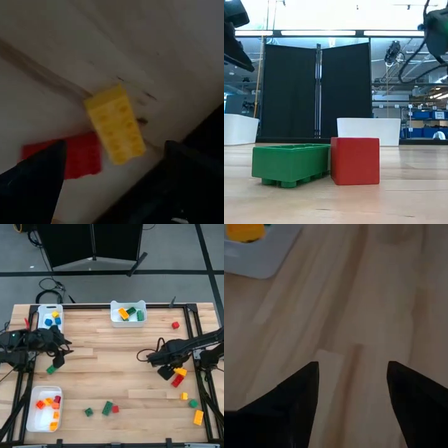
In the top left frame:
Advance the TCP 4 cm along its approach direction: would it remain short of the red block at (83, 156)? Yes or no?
Yes.

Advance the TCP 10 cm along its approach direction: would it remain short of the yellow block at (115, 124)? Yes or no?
No.

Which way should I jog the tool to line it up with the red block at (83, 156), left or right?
Left, no doubt.

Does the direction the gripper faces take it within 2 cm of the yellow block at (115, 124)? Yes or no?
Yes.

